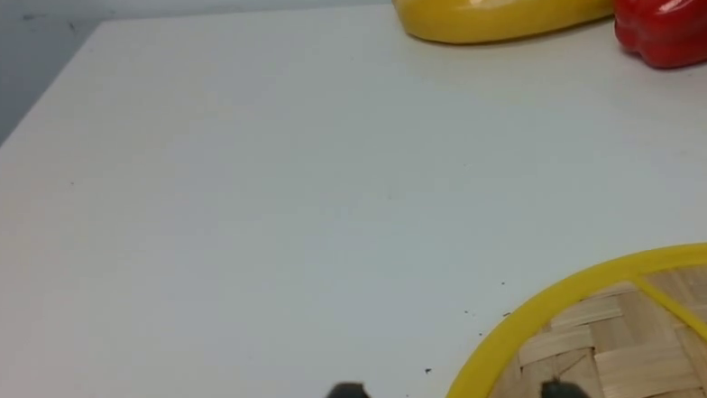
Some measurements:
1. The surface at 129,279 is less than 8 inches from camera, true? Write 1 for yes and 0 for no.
0
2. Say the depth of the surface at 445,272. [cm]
34 centimetres
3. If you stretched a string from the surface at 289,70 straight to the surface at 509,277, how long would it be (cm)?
23 centimetres
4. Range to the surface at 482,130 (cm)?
42 centimetres
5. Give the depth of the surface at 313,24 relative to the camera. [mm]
547 millimetres
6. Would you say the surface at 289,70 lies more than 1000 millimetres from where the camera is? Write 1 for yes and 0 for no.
0
